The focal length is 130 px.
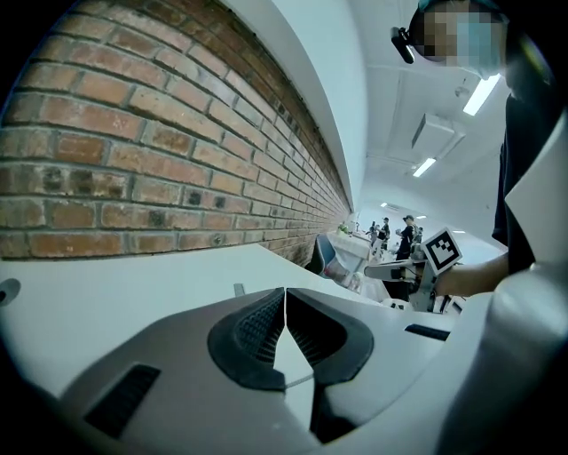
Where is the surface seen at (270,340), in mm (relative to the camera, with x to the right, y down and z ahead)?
(-11, 87, 81)

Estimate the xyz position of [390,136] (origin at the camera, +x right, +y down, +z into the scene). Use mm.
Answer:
(2359, -1950, 2233)

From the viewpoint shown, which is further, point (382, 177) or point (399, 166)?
point (382, 177)

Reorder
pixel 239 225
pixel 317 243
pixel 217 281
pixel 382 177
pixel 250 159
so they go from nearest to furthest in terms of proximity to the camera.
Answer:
pixel 217 281
pixel 250 159
pixel 239 225
pixel 317 243
pixel 382 177

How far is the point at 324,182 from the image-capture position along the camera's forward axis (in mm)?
1132

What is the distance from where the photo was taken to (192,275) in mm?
251

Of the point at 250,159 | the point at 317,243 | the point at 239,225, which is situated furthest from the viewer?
the point at 317,243

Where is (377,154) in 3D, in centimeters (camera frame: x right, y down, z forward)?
(260.6, -194.3, 308.5)

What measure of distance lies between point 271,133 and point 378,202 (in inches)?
192.13

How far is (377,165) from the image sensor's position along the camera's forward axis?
3.535 metres

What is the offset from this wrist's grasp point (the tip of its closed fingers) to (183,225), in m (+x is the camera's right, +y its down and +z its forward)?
(-0.269, -0.049, 0.189)

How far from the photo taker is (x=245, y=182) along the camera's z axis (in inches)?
17.13

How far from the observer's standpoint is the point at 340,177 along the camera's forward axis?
1472mm

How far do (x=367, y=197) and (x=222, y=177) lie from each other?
4.986m

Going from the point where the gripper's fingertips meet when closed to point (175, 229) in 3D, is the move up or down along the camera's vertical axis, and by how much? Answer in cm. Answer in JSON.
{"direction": "up", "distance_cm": 3.7}

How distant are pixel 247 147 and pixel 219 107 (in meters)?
0.147

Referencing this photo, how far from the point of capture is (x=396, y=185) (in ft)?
11.626

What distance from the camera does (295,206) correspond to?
31.82 inches

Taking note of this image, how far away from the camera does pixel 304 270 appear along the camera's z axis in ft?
1.497

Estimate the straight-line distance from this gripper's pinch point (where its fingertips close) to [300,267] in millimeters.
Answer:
377

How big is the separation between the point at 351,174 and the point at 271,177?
124.8 cm

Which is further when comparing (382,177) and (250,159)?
(382,177)

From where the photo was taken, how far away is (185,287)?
0.210 metres

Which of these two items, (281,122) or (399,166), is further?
(399,166)

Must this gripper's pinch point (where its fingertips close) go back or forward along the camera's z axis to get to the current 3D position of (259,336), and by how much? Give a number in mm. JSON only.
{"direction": "back", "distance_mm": 38}

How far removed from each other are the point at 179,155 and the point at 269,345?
371mm

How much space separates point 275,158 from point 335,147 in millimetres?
558
